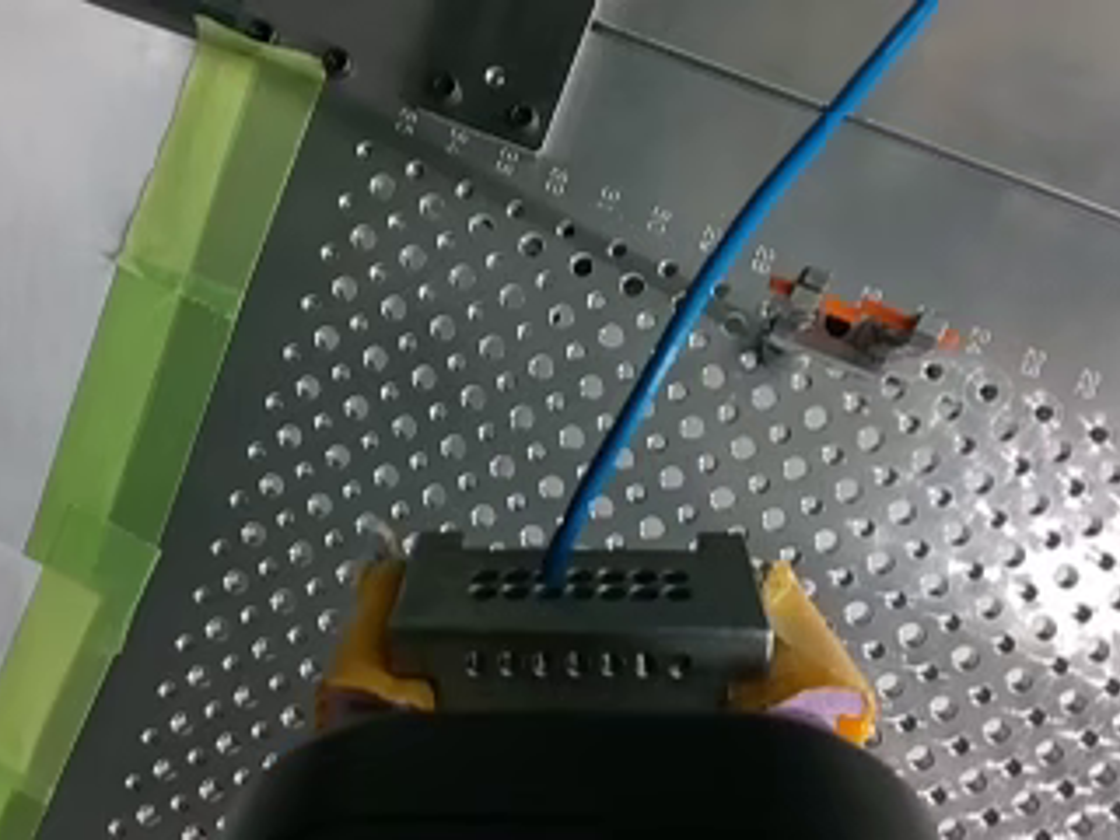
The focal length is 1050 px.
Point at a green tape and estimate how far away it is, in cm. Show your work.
Position in the image: (253, 82)
Edges: (68, 428), (184, 468)
Span in pixels = √((184 - 68)² + (468 - 428)²) = 123 px
Actual span ≈ 4.8 cm
Depth = focal length × actual span / span in pixels = 1050 × 4.8 / 123 = 41.0 cm
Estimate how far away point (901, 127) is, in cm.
37.0
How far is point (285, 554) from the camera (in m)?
0.40
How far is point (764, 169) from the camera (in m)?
0.38
